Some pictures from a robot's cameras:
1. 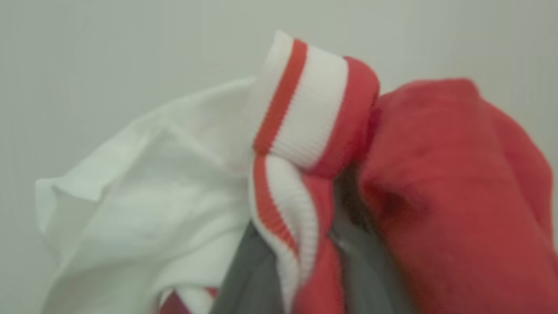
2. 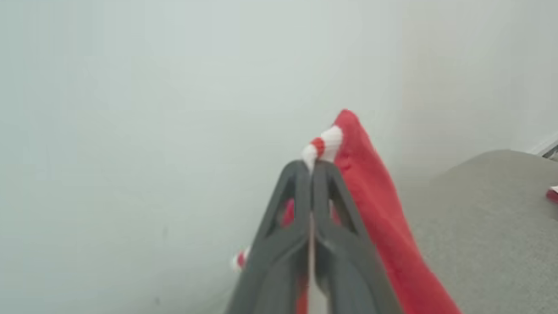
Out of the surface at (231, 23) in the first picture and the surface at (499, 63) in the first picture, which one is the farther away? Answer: The surface at (499, 63) in the first picture.
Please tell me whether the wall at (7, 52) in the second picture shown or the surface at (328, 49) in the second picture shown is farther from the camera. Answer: The surface at (328, 49) in the second picture shown.
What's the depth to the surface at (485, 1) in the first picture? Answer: 55.6 centimeters.
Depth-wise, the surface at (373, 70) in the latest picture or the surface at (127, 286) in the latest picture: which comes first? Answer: The surface at (127, 286) in the latest picture.
